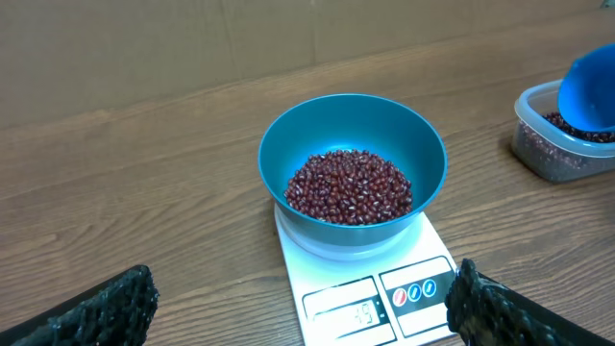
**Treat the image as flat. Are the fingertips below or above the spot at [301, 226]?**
The fingertips appear below the spot at [301, 226] in the image.

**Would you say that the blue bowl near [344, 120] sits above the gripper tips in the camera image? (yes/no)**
Yes.

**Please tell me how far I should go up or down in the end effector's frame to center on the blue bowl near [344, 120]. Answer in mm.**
Move 30 mm down.

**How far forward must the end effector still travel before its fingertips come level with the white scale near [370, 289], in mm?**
Roughly 135 mm.

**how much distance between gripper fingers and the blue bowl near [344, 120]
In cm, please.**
The blue bowl near [344, 120] is 27.8 cm away.

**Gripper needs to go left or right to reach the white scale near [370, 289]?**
That's right.

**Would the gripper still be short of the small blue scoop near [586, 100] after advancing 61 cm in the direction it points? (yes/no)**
no

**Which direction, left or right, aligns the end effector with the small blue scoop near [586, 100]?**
Looks like right.

